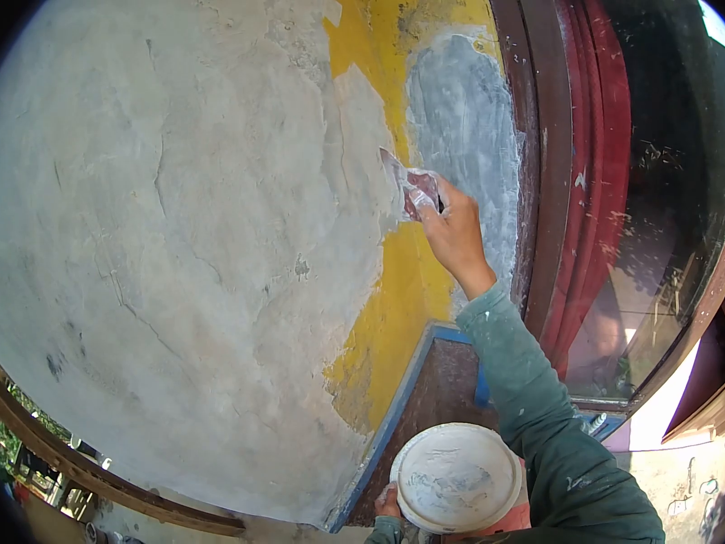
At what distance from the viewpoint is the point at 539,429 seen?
0.809ft

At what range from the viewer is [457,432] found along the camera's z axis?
57.3 cm

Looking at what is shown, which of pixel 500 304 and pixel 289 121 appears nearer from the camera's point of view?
pixel 289 121

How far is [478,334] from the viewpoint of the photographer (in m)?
0.330

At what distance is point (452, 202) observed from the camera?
300mm

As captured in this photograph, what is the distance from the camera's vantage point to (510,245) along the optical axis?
53.1 cm

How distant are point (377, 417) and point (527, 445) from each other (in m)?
0.368

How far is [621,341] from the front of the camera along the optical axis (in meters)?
1.219

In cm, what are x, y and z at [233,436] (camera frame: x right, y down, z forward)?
(-14.0, 17.4, 23.8)

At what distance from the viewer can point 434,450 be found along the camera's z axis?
0.548 meters

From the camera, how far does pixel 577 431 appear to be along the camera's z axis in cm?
20.8

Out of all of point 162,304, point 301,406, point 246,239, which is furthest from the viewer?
point 301,406

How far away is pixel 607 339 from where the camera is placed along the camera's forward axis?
1287 mm

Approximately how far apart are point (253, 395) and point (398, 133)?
19.51 inches

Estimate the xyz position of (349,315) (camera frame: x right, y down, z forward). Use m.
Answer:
(-0.019, 0.066, 0.424)

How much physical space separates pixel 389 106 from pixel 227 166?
36.6cm

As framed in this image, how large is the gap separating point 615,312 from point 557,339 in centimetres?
137.7

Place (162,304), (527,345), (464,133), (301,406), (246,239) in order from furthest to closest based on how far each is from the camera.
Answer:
(464,133)
(301,406)
(527,345)
(246,239)
(162,304)

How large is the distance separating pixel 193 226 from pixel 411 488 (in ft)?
2.033

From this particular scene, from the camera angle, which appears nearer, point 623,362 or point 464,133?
point 464,133

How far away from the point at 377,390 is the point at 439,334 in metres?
0.340

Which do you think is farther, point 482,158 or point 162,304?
point 482,158

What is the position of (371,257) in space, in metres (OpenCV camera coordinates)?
(0.015, -0.024, 0.465)
